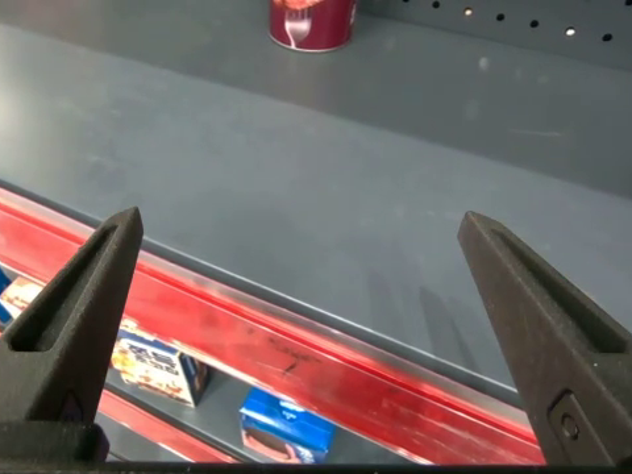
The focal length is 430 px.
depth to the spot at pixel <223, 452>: 0.502 metres
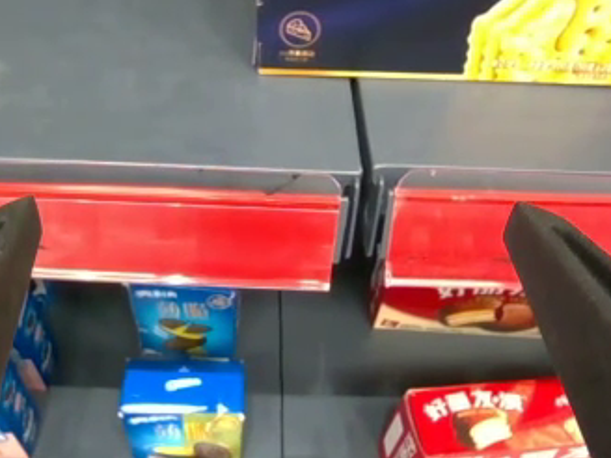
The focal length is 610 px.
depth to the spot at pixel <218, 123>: 0.247 metres
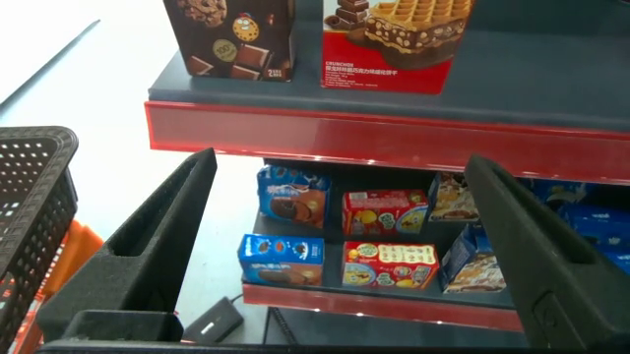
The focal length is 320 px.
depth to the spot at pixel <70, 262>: 0.328 metres
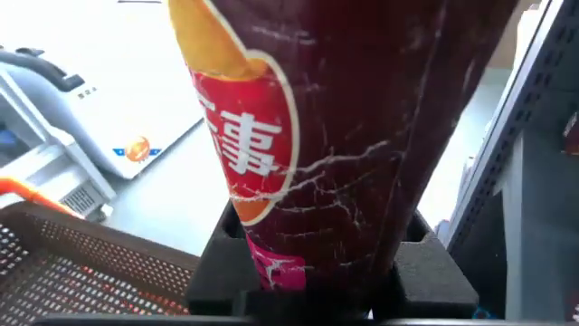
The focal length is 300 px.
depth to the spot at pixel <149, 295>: 0.393 metres
